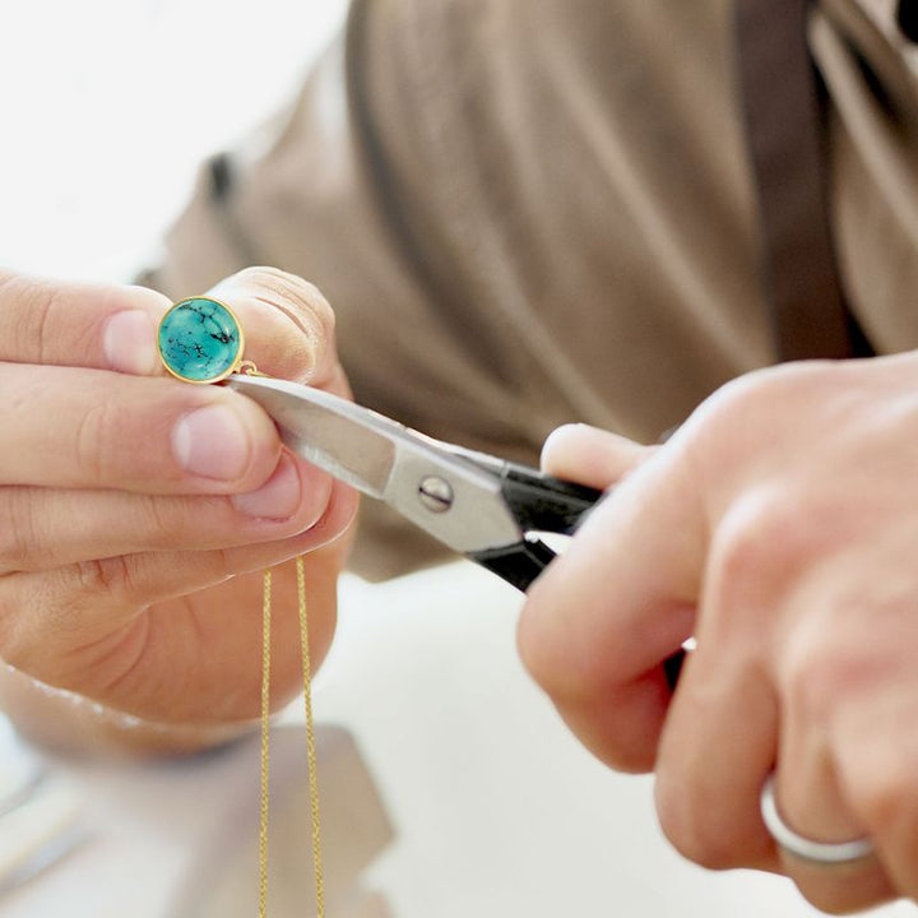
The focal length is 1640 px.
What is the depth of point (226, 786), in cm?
40.5
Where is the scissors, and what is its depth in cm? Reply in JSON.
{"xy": [432, 481], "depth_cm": 29.8}
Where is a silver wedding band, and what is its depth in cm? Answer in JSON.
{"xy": [806, 843], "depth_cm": 26.4}
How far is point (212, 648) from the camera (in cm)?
43.3
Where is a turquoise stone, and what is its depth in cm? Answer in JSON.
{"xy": [199, 339], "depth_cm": 32.4}
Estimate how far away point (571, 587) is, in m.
0.277
